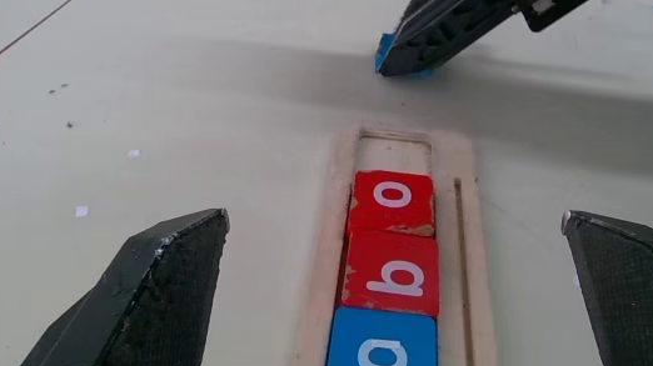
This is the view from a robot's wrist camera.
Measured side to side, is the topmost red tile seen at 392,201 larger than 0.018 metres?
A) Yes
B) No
A

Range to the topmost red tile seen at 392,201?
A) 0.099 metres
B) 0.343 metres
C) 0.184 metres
C

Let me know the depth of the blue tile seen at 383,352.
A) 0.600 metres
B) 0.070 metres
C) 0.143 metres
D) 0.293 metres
C

